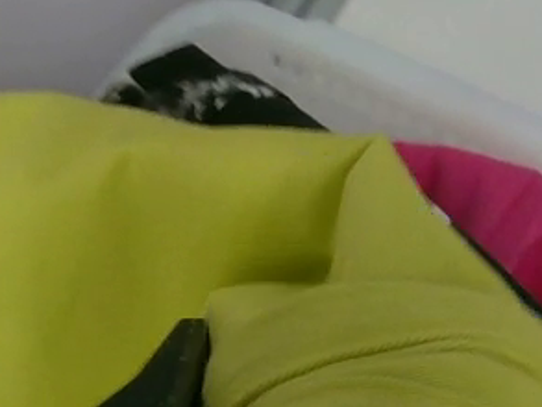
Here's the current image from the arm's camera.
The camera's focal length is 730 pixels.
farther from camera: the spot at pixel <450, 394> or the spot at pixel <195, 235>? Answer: The spot at pixel <195, 235>.
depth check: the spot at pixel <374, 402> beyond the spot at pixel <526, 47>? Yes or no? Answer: No.
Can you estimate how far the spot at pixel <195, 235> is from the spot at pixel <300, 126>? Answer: About 0.101 m.
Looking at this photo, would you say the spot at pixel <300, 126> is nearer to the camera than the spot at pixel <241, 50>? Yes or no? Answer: Yes.
